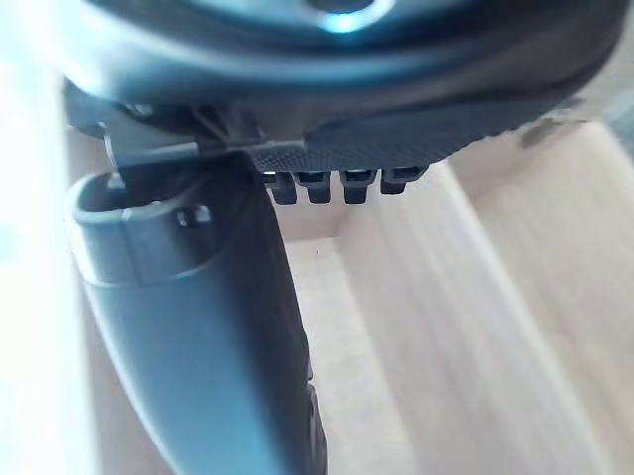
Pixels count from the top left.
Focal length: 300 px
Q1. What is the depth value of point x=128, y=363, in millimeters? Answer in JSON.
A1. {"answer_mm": 55}

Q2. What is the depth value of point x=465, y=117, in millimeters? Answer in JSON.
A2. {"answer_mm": 52}

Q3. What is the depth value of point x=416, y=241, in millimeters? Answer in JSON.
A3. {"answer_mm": 401}

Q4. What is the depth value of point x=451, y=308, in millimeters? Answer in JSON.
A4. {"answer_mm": 366}

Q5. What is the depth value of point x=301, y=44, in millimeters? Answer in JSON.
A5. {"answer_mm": 40}

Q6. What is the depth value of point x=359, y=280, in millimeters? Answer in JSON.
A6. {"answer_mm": 567}

